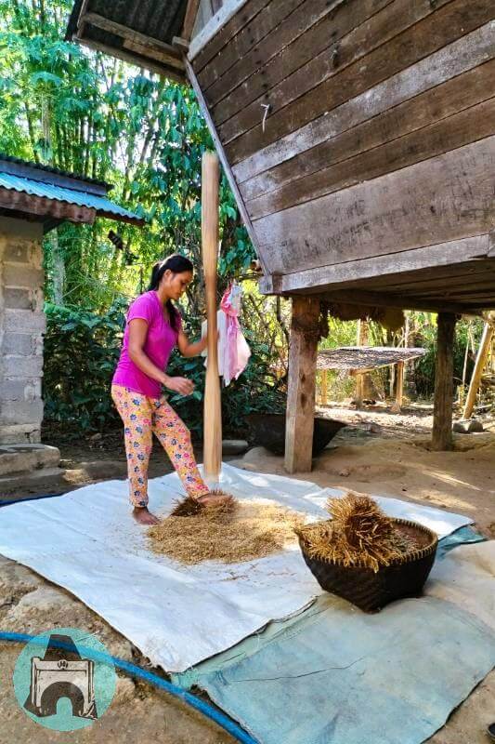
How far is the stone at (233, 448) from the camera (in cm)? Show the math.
Edge pixels: (221, 447), (248, 447)
Real span: about 29.1 cm
Span in the image = 248 - 221 = 27 px
Focal length: about 520 px
Depth = focal length * real span / span in the image = 520 * 29.1 / 27 = 560.4 cm
